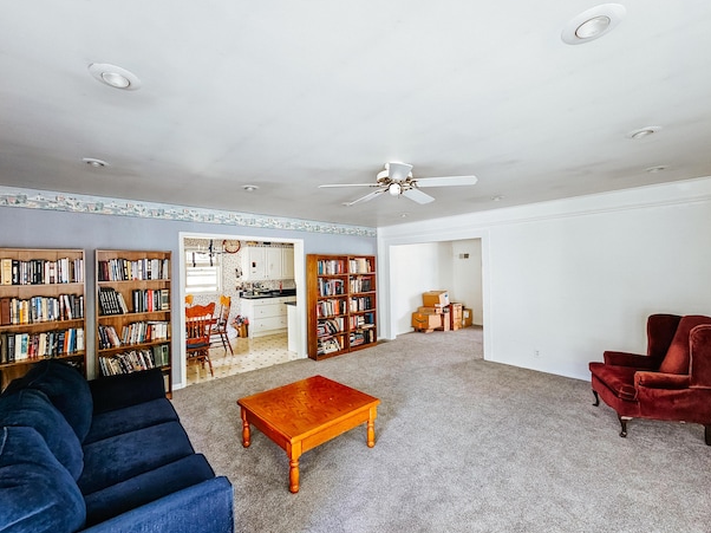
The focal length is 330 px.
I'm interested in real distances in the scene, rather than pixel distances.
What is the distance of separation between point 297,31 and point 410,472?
2702mm

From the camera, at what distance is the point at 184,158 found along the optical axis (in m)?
2.50

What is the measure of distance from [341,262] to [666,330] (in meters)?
4.31

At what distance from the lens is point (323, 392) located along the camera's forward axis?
115 inches

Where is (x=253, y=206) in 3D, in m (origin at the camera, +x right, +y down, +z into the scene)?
(-1.35, -0.79, 4.31)

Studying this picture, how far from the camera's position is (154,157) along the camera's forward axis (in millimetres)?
2467

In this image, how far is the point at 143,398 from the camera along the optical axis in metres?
2.72

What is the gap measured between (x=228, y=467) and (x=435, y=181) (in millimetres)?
2687

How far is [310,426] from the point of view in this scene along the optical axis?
2327mm

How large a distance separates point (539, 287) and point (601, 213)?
3.90ft

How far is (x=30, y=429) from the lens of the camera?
1481 millimetres

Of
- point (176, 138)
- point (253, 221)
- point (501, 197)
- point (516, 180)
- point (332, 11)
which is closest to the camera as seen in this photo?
point (332, 11)

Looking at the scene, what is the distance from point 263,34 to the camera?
121cm

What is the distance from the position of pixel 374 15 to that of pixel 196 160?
1926mm

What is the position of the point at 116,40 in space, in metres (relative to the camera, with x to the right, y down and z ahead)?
(-0.89, -0.84, 1.22)

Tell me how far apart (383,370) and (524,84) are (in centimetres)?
393

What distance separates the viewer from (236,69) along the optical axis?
4.61ft

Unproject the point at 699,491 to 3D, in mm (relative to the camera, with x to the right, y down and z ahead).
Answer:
(2249, 1466, 2115)

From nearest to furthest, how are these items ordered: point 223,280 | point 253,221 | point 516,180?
point 516,180 < point 253,221 < point 223,280

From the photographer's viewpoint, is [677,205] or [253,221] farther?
[253,221]

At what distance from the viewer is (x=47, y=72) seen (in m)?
1.40

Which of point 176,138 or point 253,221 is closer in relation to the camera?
point 176,138

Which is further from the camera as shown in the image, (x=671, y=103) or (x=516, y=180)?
(x=516, y=180)
